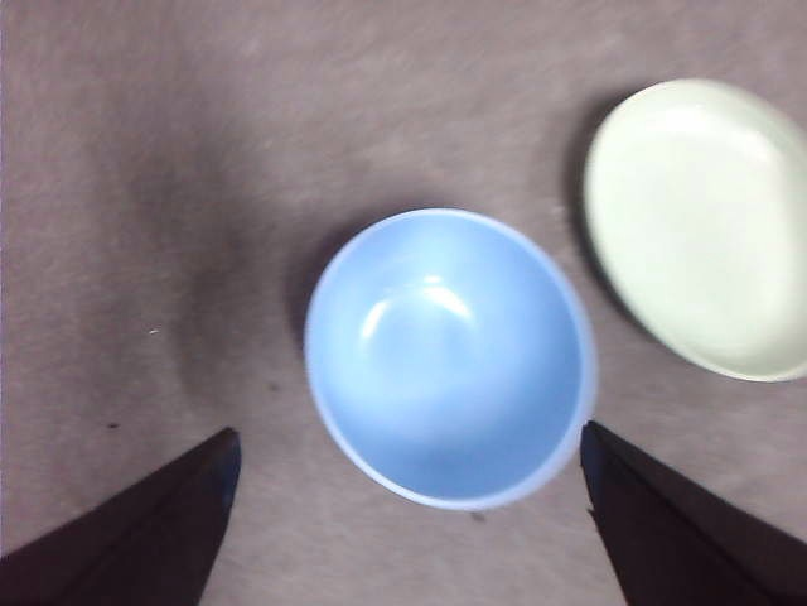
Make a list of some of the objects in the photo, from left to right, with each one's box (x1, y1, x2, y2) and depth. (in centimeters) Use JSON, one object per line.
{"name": "blue bowl", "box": [305, 208, 595, 510], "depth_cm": 31.1}
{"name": "pale green plate", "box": [585, 80, 807, 381], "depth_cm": 38.8}

